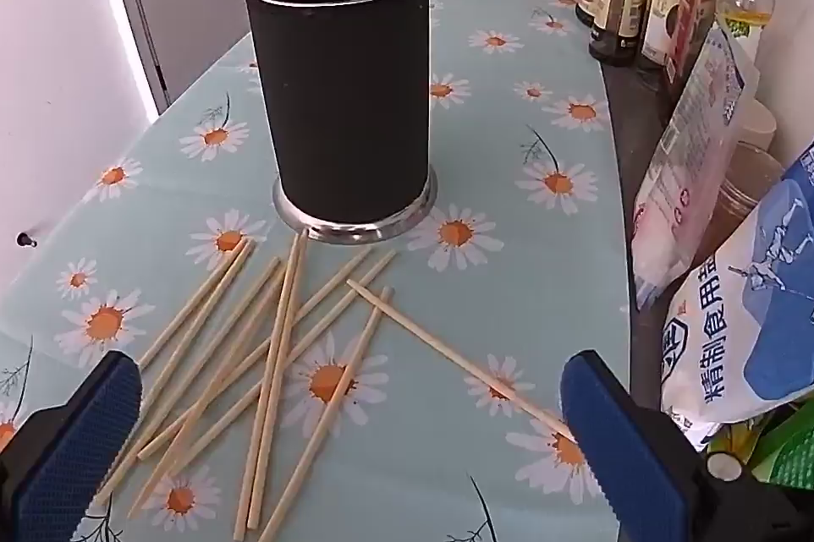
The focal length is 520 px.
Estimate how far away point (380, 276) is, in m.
0.324
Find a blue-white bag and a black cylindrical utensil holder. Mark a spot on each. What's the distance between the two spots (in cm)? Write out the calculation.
Blue-white bag: at (758, 296), depth ≈ 18.1 cm
Black cylindrical utensil holder: at (340, 21), depth ≈ 24.9 cm
Gap across the image ≈ 23.5 cm
Depth gap = 24.9 - 18.1 = 6.8 cm
Straight-line distance = sqrt(gap across the image^2 + depth gap^2) = sqrt(23.5^2 + 6.8^2) = 24.5 cm
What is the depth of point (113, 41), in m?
1.664
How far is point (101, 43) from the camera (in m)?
1.613
